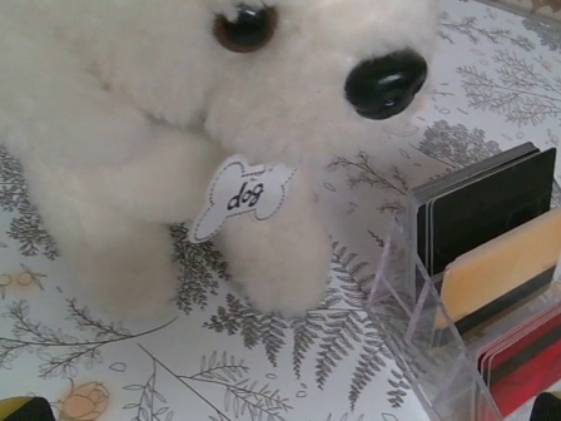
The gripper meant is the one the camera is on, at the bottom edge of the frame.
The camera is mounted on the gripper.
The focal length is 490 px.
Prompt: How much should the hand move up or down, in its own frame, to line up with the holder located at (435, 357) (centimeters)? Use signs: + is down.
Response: 7.6

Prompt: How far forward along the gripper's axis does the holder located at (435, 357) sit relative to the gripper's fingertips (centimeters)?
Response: 11.0

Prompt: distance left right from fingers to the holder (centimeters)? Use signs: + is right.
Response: 6.9

